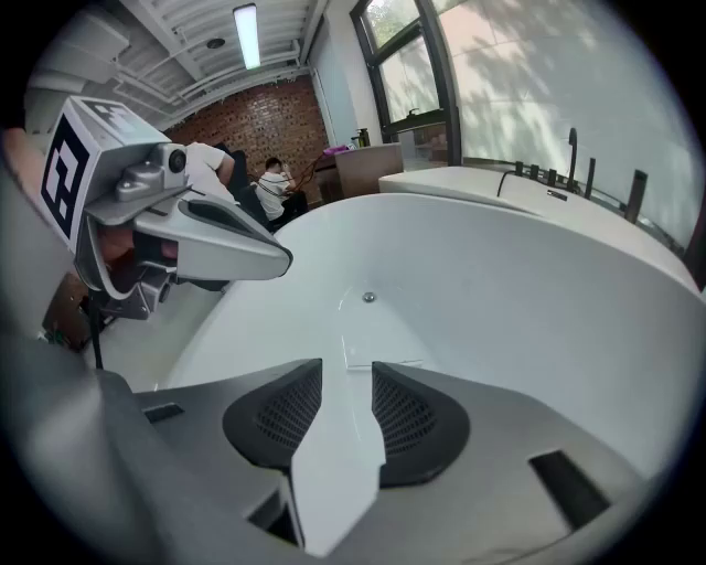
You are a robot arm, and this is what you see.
Estimate the distance from the camera to the surface at column 408, row 386. (Unit: mm) No need to be exact.

Roughly 70 mm

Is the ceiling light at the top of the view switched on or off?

The ceiling light is switched on.

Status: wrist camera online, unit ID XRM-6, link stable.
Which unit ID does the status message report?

XRM-6

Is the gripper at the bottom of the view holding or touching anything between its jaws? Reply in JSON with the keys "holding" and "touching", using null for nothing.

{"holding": null, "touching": null}

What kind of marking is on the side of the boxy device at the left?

It has a black-and-white square marker pattern, like a printed fiducial tag.

